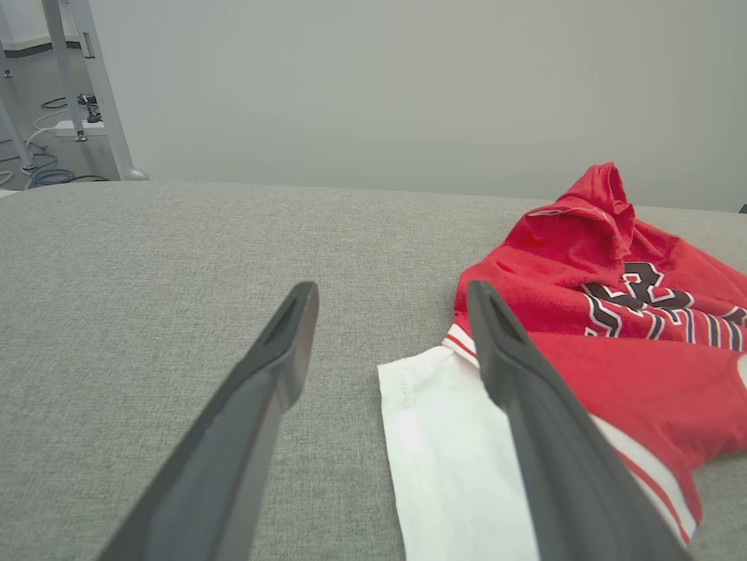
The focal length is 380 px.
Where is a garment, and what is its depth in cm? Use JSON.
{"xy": [705, 371], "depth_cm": 19.9}
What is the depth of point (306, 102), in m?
0.588
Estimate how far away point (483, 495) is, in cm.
17.3
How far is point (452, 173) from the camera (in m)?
0.660
